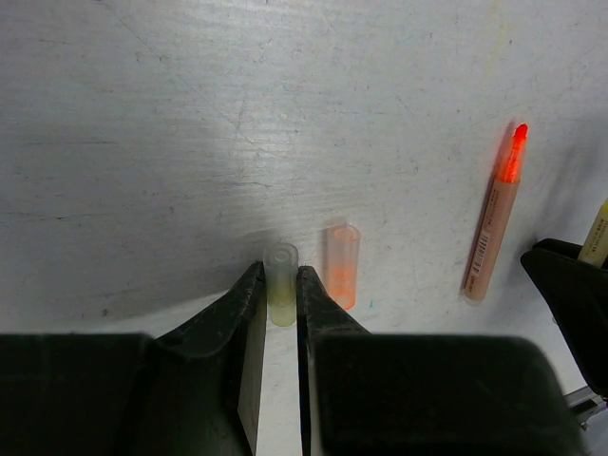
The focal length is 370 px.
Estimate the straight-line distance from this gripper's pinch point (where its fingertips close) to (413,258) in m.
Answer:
0.074

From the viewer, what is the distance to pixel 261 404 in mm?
199

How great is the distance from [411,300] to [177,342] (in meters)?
0.158

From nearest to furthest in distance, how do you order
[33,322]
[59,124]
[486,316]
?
[59,124] → [33,322] → [486,316]

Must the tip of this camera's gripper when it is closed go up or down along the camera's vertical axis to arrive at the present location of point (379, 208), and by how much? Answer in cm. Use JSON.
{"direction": "up", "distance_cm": 2.7}

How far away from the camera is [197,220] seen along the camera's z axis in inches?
5.05

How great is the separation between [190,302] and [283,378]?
78 mm

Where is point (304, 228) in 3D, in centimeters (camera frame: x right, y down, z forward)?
(0.3, -0.1, 14.9)

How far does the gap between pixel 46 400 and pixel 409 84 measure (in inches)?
5.43

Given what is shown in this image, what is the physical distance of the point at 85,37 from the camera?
9.1cm

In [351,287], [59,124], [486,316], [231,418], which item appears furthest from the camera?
[486,316]

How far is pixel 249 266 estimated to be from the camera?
14.7 cm

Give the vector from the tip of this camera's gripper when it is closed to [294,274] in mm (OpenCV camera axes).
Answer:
(4, 0, -4)

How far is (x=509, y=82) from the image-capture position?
15.3cm

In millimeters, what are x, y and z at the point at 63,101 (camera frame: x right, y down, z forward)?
(-60, -34, 95)

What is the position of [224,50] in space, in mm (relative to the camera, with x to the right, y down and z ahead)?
(-20, -51, 105)

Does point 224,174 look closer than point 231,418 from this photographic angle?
No

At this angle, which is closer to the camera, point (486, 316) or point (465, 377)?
point (465, 377)

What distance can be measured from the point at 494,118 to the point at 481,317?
0.144 m

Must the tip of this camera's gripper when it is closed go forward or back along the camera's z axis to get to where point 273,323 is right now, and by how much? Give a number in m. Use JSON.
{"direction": "forward", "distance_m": 0.020}

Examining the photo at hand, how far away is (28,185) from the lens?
4.01 inches

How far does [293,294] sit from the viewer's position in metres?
0.149

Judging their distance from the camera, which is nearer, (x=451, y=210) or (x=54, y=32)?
(x=54, y=32)

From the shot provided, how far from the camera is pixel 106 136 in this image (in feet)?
0.340

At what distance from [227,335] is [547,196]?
205 millimetres

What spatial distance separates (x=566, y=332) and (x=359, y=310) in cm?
12.2

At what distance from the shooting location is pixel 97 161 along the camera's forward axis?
0.347 ft
